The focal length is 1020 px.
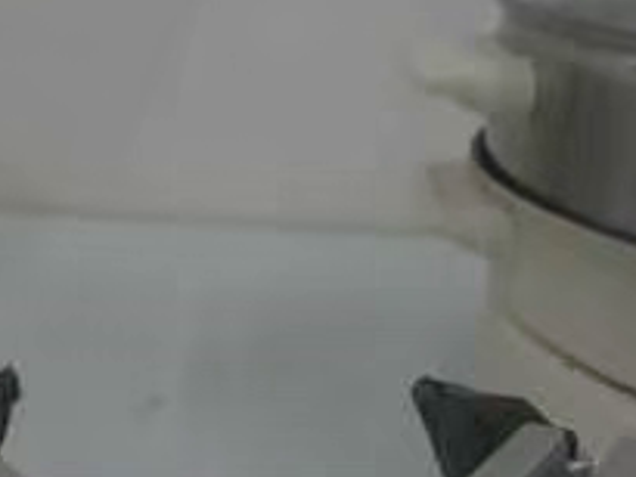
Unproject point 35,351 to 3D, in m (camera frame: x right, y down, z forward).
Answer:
(-0.160, 0.064, 0.567)

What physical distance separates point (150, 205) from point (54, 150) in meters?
0.084

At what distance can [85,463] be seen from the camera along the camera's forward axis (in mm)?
479

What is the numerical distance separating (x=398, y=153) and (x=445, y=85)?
1.137ft

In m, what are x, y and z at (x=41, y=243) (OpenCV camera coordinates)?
(-0.195, 0.003, 0.704)

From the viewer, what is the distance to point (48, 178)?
0.762 meters

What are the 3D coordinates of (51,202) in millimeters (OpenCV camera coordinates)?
(-206, -27, 769)

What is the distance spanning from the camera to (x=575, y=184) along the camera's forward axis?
0.391 metres

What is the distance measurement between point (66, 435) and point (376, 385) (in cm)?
16.7

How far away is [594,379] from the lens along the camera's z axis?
16.30 inches

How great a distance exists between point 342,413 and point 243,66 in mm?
298

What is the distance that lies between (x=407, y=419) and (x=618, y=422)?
15.2cm

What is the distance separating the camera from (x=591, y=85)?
375mm

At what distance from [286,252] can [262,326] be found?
109 millimetres

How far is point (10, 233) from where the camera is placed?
2.348 feet

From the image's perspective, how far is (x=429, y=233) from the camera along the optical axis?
77.0 centimetres

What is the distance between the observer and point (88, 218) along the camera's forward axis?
0.753 m

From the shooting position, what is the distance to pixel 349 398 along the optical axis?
55.1cm
